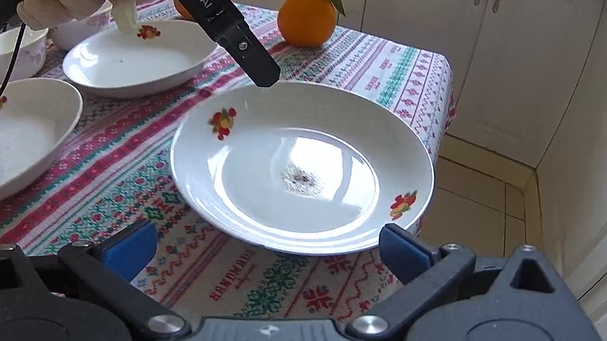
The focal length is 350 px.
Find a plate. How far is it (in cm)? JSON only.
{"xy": [303, 168], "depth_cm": 25.5}
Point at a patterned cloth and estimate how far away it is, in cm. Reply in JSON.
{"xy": [109, 178], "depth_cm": 23.9}
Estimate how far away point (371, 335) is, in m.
0.052
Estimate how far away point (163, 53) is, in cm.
41.3
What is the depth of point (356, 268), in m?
0.193
